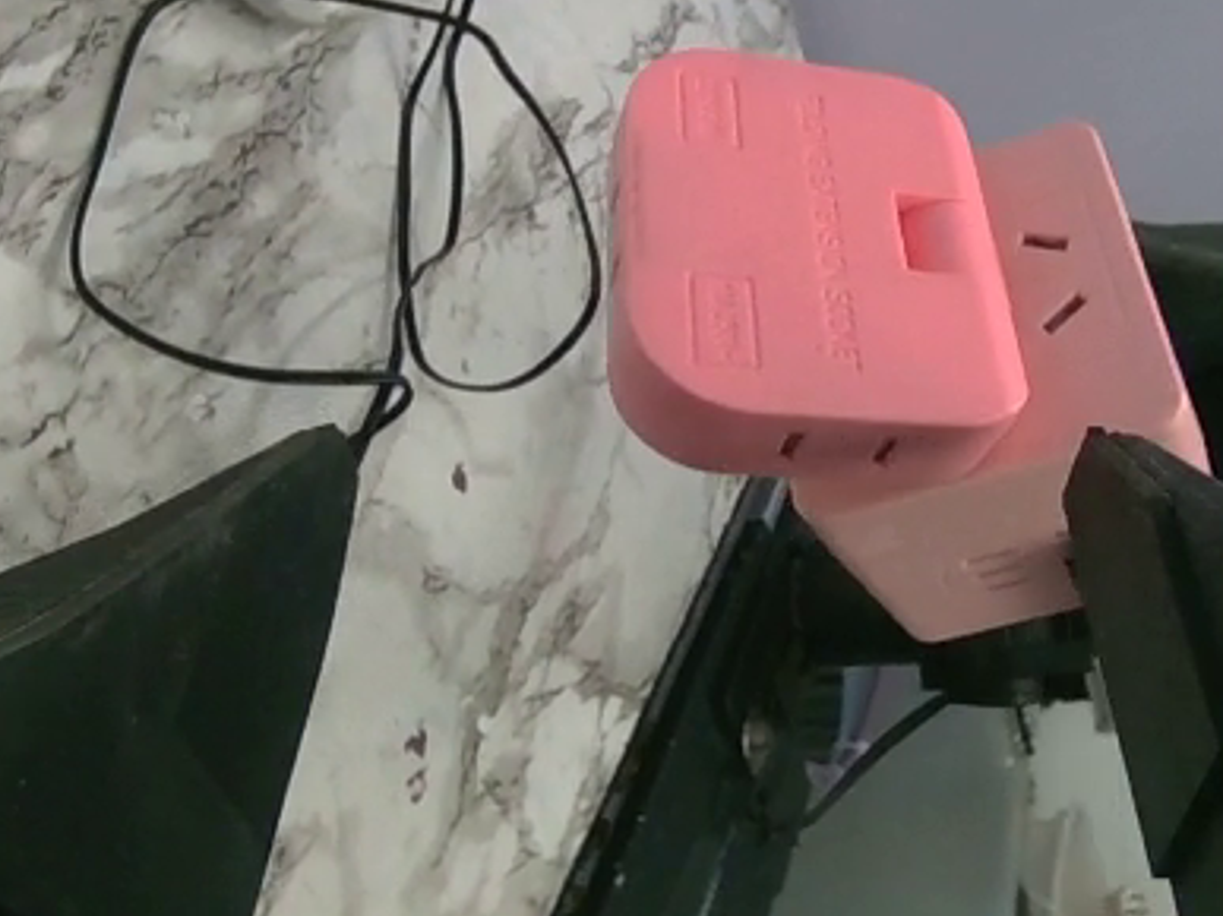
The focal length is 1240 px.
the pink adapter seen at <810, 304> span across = 2.1 inches
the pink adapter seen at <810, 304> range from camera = 6.3 inches
